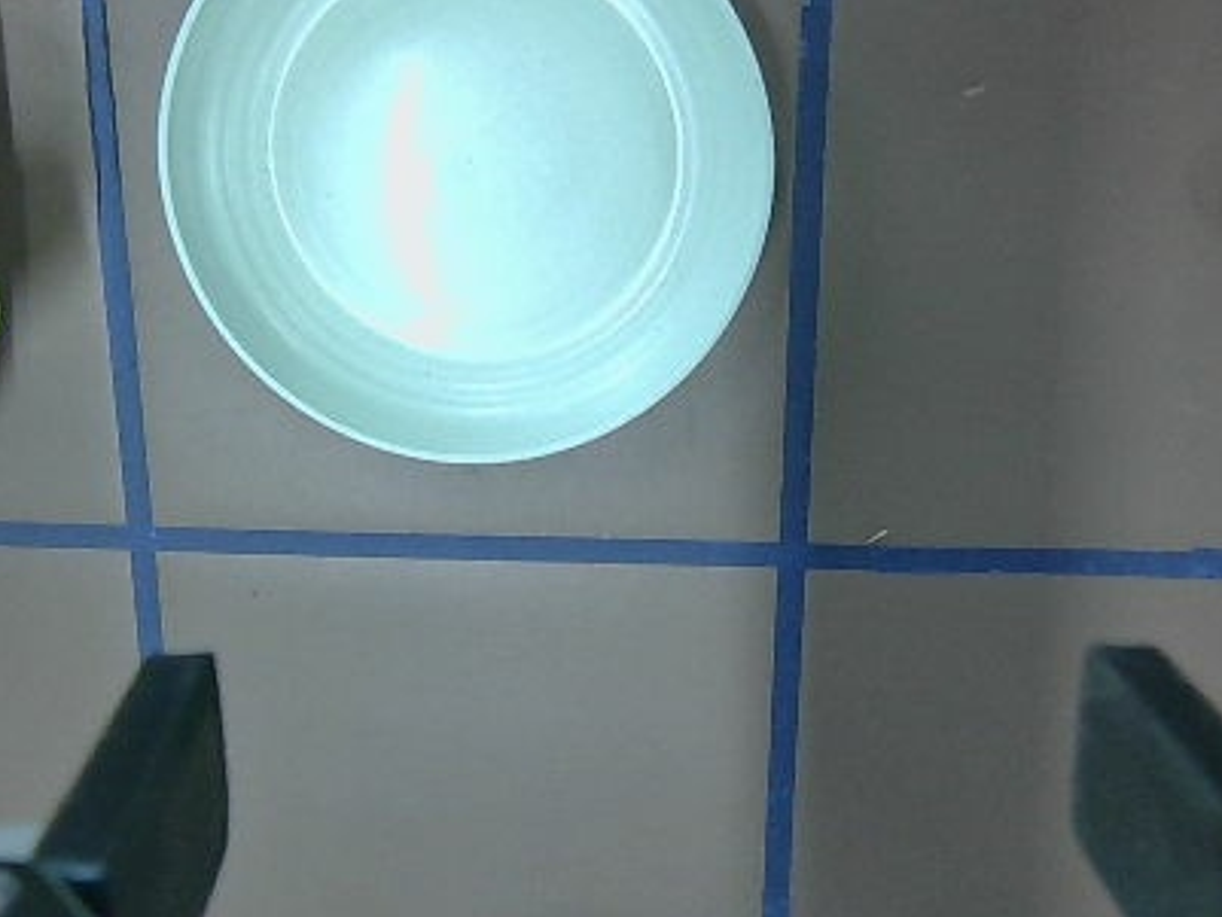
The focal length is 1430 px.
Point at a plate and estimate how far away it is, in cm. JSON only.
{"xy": [464, 150], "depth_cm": 47.3}
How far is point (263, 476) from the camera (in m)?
0.518
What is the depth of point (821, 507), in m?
0.502
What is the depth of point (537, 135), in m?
0.469
